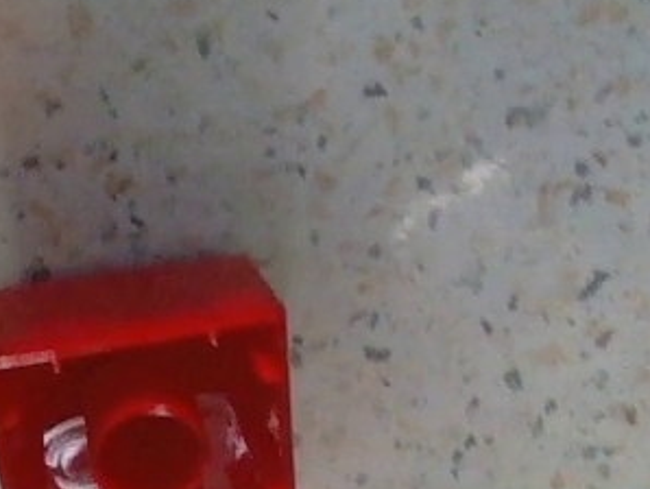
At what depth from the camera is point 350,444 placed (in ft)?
0.401

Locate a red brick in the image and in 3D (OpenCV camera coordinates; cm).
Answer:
[145,483], at (-2.0, 2.6, 9.1)

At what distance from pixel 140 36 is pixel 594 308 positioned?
76 mm

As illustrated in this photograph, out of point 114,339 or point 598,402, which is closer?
point 114,339

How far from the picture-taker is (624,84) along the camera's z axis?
0.389 ft

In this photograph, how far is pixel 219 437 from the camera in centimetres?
9.9

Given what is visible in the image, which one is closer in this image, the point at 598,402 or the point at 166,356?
the point at 166,356

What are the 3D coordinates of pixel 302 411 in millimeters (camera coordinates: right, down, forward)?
(-3, 24, 119)

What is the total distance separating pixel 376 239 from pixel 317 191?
0.011m

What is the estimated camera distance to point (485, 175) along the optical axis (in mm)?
116

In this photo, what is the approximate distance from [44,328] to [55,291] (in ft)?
0.040

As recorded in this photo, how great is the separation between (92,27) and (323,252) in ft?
0.131

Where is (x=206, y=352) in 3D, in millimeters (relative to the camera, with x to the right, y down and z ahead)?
(-13, 12, 92)

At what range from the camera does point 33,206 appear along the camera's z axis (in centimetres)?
10.0

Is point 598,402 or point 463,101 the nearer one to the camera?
point 463,101

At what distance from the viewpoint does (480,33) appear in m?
0.110

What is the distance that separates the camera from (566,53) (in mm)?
115

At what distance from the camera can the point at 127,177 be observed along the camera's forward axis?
0.336 ft
